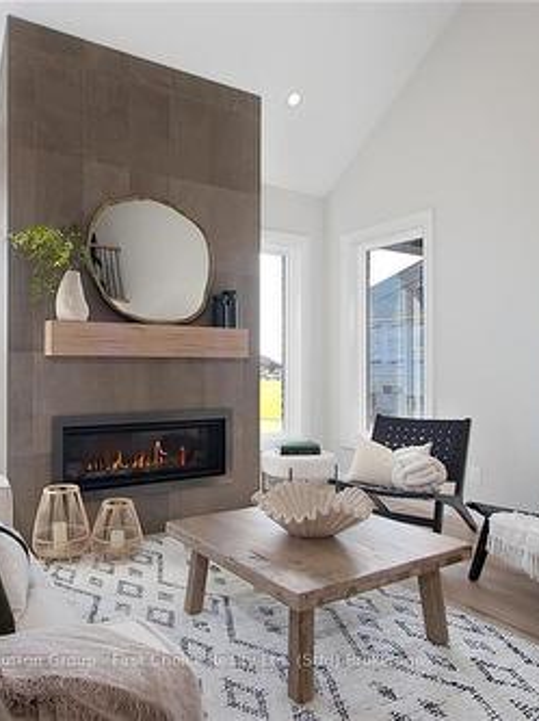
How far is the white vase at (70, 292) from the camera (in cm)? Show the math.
Opposite edges: (72, 269), (71, 321)
Real size ≈ 29.3 cm
Size in the image = √((72 - 71)² + (321 - 269)²) = 52 px
Focal length ≈ 550 px
Depth = focal length · real size / size in the image = 550 · 29.3 / 52 = 309.9 cm
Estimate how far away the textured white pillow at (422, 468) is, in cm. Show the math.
Opposite edges: (392, 471), (446, 471)
Real size ≈ 33.2 cm
Size in the image = 446 - 392 = 54 px
Depth = focal length · real size / size in the image = 550 · 33.2 / 54 = 338.1 cm
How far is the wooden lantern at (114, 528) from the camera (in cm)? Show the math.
Opposite edges: (117, 497), (117, 559)
Real size ≈ 35.3 cm
Size in the image = 559 - 497 = 62 px
Depth = focal length · real size / size in the image = 550 · 35.3 / 62 = 313.1 cm
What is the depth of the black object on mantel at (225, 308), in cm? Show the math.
Opposite edges: (224, 289), (224, 328)
Real size ≈ 25.7 cm
Size in the image = 328 - 289 = 39 px
Depth = focal length · real size / size in the image = 550 · 25.7 / 39 = 362.4 cm
